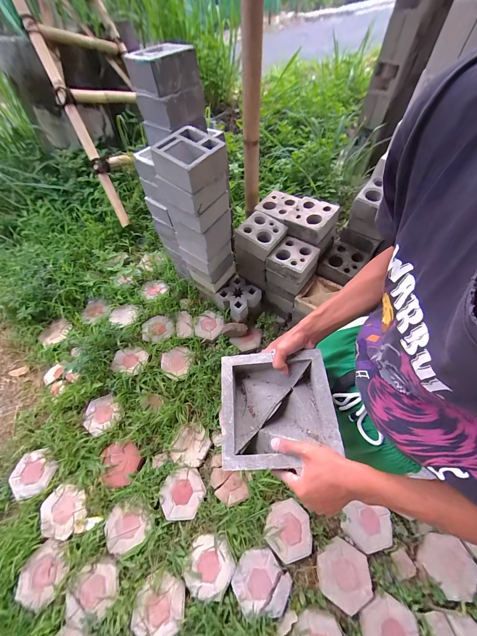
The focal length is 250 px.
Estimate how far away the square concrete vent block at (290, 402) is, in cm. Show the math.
Opposite edges: (220, 416), (336, 417)
True size ≈ 21.9 cm
Size in pixels = √((336 − 220)² + (417 − 416)²) = 116 px
Distance from the camera = focal length × true size / size in pixels = 250 × 21.9 / 116 = 47.2 cm
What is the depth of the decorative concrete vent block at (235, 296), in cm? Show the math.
Opposite edges: (227, 282), (257, 312)
True size ≈ 26.4 cm
Size in pixels = √((257 − 227)² + (312 − 282)²) = 42 px
Distance from the camera = focal length × true size / size in pixels = 250 × 26.4 / 42 = 157.1 cm
